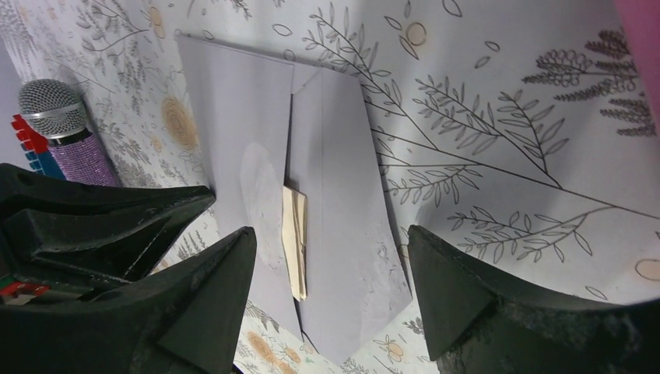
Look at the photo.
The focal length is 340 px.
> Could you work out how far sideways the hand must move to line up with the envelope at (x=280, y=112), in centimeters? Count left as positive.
2.6
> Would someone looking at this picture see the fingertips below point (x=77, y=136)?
yes
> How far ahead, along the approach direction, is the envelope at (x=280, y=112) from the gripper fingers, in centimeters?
6.1
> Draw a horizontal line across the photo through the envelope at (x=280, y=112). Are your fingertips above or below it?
below
